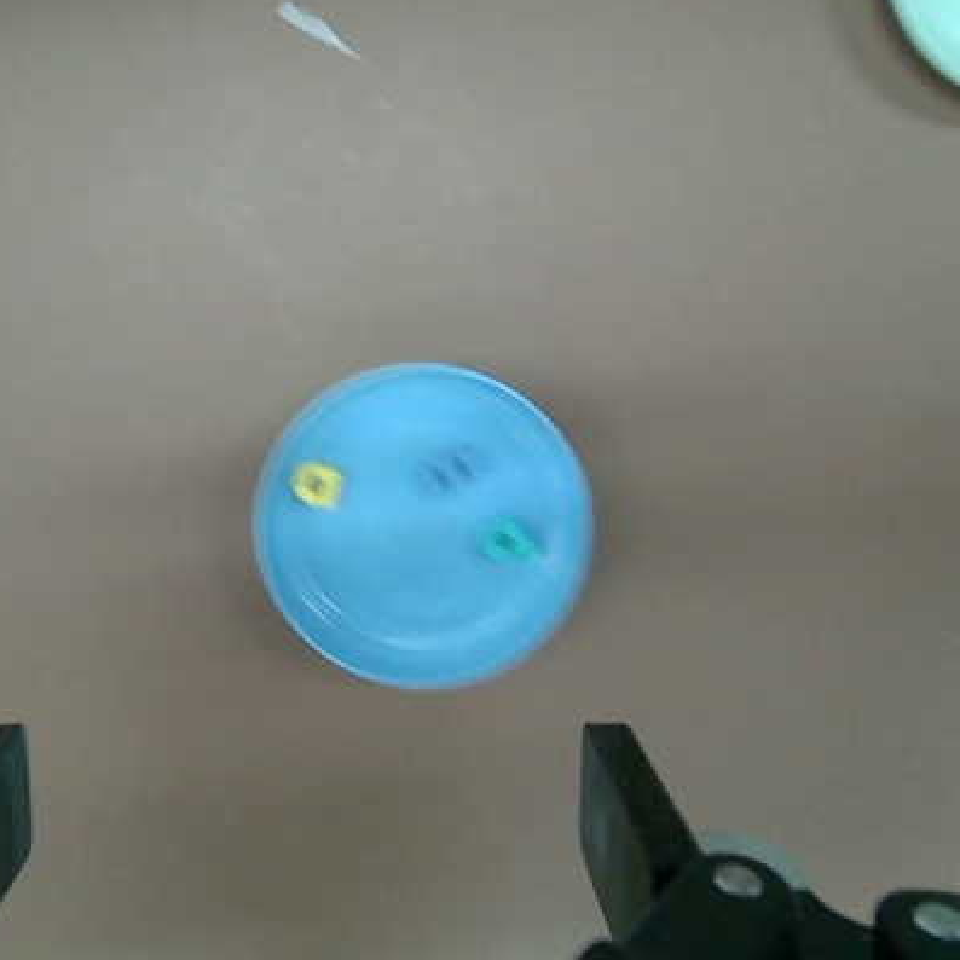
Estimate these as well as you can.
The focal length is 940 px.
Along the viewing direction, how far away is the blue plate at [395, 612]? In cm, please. About 58.2 cm.
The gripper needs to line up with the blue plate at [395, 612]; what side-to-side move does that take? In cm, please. Maybe 2.7 cm to the right.
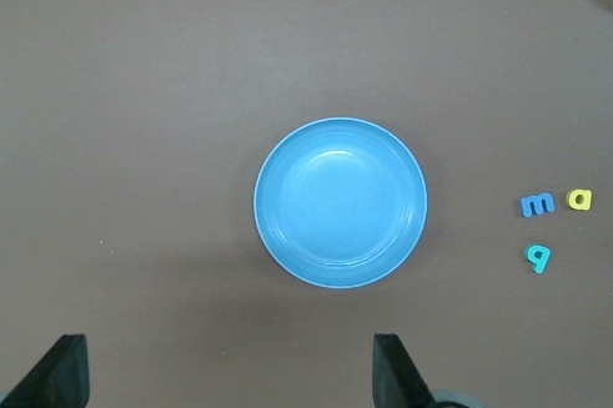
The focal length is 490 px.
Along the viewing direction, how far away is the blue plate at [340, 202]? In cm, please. About 57.0 cm.
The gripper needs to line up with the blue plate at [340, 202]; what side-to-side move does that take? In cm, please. Maybe 10.1 cm to the right.
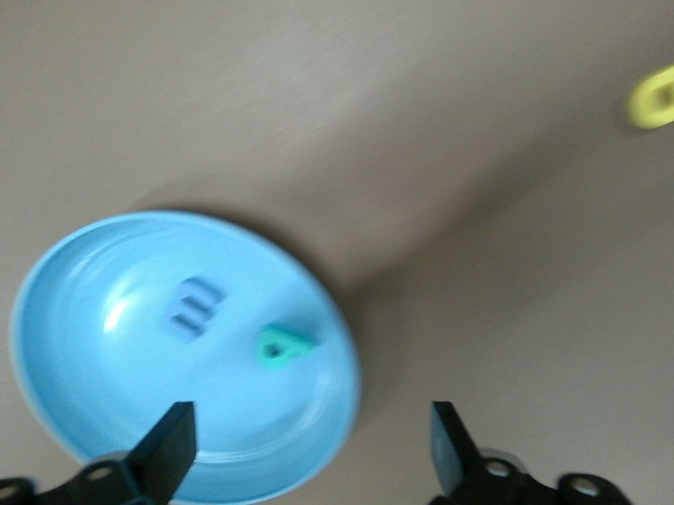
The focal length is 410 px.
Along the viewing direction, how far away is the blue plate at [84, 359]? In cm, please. About 25.2 cm.
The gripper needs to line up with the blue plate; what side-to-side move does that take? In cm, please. Maybe 14.9 cm to the left.
